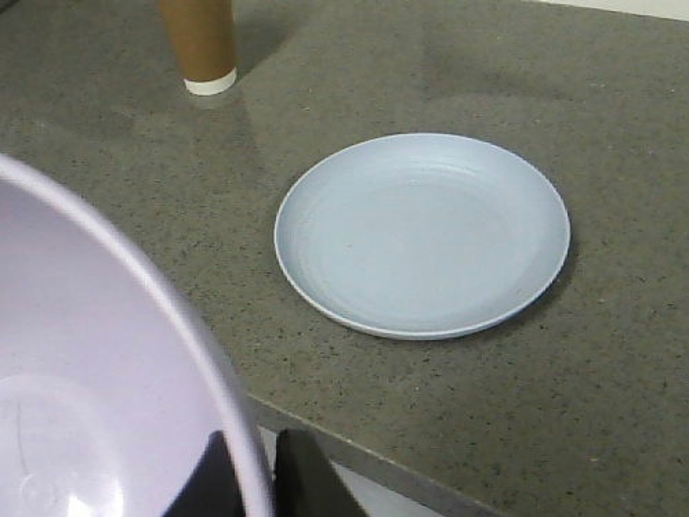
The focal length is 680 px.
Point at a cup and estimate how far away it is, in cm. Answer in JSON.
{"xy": [199, 24], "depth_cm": 66.3}
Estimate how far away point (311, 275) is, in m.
0.524
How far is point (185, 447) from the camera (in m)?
0.140
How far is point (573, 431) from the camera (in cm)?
42.6
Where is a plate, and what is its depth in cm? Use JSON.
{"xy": [413, 235], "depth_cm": 54.4}
